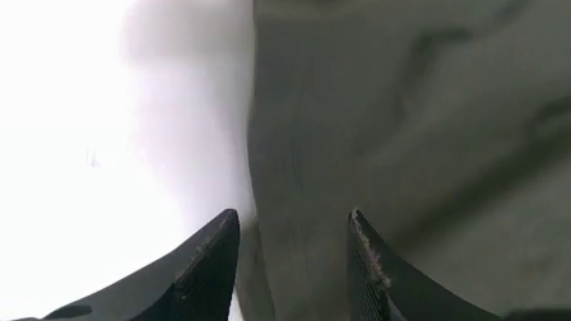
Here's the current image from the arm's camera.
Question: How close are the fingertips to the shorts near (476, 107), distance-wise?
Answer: From the end effector fingertips to the shorts near (476, 107) it is 13.1 cm.

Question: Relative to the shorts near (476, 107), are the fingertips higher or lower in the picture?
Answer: The fingertips are lower in the picture.

